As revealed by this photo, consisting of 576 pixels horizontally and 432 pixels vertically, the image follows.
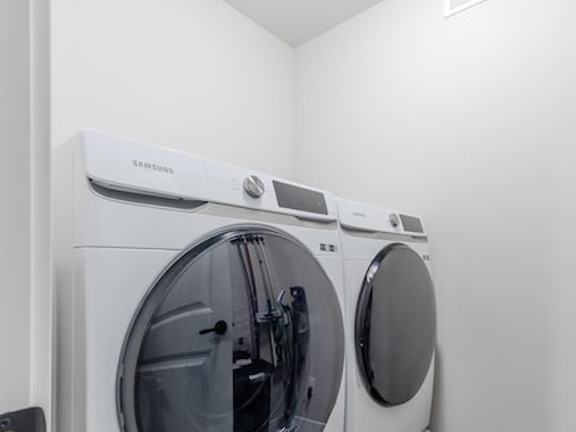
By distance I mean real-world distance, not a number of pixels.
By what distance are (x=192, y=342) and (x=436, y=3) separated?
1.80 m

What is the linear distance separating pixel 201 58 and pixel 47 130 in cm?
158

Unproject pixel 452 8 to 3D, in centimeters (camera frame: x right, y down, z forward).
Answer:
(75, -93, 160)

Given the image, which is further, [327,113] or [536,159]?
[327,113]

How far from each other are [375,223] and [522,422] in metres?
0.98

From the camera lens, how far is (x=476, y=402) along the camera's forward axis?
1366 millimetres

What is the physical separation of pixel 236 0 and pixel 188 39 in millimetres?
376

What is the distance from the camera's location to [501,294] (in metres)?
1.35

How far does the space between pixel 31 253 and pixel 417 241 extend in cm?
136

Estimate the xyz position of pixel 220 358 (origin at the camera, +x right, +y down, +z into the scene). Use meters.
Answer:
(-0.13, 0.29, 0.71)

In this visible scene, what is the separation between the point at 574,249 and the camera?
1.19 m

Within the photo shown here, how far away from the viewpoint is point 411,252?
1342 millimetres

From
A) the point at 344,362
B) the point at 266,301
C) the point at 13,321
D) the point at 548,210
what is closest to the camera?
the point at 13,321

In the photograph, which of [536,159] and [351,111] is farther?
[351,111]

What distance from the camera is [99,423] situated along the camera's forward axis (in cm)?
58

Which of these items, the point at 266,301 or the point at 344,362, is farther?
the point at 344,362

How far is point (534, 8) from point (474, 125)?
470 millimetres

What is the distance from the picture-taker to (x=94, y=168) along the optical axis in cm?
64

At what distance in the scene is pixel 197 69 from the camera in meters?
1.78

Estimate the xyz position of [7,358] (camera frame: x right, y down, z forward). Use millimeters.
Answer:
(-249, 129, 336)

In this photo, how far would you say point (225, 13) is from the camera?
1.94m

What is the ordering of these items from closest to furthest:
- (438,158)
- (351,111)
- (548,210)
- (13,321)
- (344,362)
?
(13,321), (344,362), (548,210), (438,158), (351,111)

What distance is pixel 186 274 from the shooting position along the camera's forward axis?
0.69 meters
